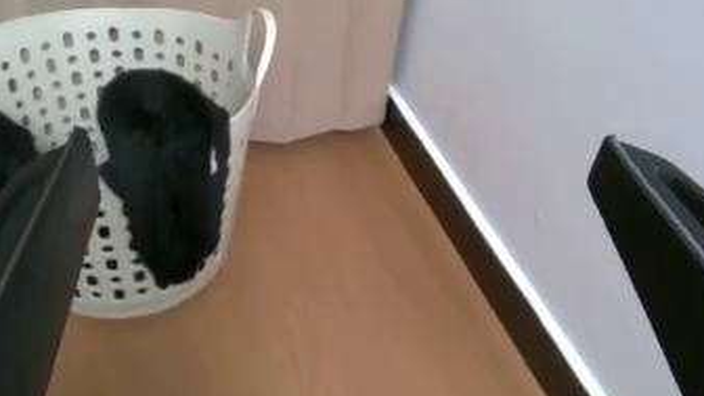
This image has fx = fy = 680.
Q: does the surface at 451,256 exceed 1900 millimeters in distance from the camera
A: No.
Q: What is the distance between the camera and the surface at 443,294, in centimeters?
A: 107.5 centimeters.
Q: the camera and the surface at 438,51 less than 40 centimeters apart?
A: No.
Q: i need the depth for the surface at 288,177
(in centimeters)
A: 122.9 centimeters.
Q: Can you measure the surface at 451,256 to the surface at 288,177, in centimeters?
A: 32.0 centimeters.
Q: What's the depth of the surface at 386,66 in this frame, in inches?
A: 47.7 inches.
